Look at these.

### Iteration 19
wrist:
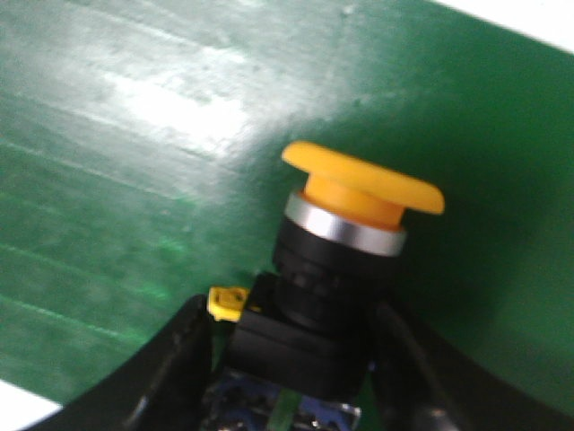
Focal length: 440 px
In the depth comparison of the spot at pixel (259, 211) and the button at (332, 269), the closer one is the button at (332, 269).
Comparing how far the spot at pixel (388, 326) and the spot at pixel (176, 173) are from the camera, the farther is the spot at pixel (176, 173).

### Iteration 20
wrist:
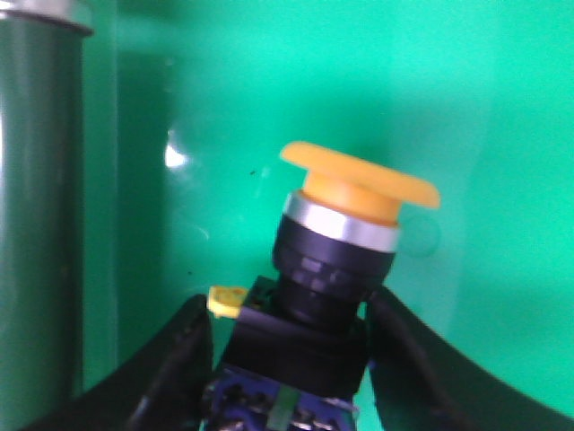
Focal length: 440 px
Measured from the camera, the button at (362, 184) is 9.5 cm away.
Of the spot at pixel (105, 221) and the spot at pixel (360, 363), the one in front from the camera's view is the spot at pixel (360, 363).
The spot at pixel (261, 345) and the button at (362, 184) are 4.1 cm apart.
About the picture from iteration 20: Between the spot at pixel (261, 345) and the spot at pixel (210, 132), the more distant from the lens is the spot at pixel (210, 132).

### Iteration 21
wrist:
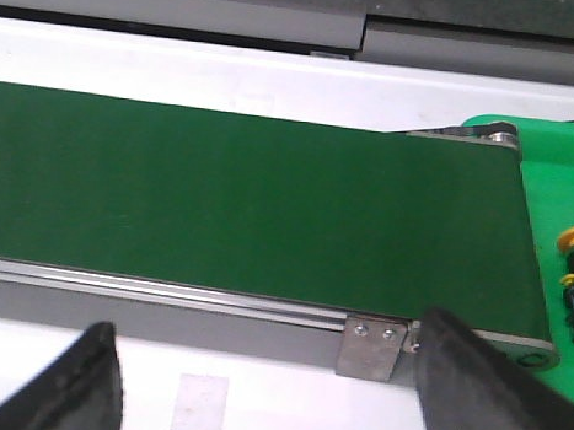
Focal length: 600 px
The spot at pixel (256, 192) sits 38.3 cm from the camera.
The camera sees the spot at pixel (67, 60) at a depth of 56.1 cm.
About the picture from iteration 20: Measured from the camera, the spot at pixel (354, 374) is 8.1 cm away.
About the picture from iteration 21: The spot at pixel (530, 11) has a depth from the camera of 51.9 cm.
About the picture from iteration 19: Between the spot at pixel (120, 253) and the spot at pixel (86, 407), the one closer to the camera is the spot at pixel (86, 407).
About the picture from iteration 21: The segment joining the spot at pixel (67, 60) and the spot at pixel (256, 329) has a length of 33.0 cm.
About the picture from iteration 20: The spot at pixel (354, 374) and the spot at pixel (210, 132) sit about 9.5 cm from each other.
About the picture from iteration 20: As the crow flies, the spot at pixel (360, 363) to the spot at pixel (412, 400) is 1.3 cm.
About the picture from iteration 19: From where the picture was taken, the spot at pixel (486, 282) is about 12.3 cm away.
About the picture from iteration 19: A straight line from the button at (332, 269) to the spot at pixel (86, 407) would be 5.3 cm long.
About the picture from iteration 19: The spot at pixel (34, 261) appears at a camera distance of 13.0 cm.
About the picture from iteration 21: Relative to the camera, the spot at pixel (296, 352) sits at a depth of 39.4 cm.
